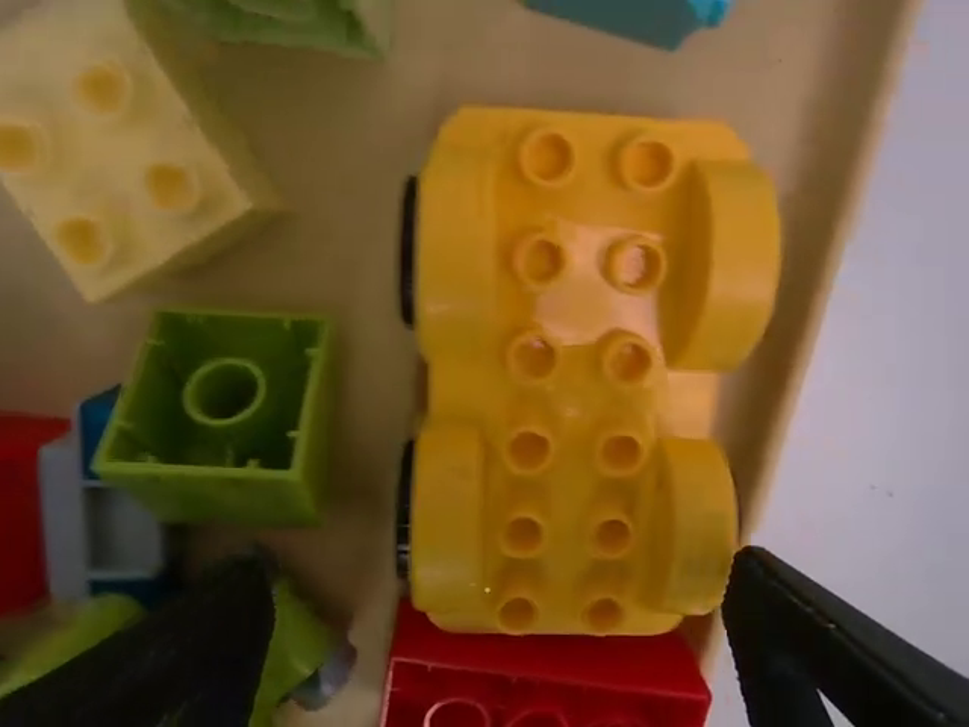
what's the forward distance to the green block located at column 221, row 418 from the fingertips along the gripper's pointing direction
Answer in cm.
2.2 cm
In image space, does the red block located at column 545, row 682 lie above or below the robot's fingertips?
Below
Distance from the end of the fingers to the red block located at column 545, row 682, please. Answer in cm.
3.3 cm
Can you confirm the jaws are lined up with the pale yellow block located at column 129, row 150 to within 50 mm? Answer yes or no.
No
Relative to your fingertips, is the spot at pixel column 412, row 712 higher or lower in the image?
Lower
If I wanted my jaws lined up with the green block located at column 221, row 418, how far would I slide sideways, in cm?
Left 5.0 cm
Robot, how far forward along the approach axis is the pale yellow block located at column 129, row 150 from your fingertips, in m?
0.028 m
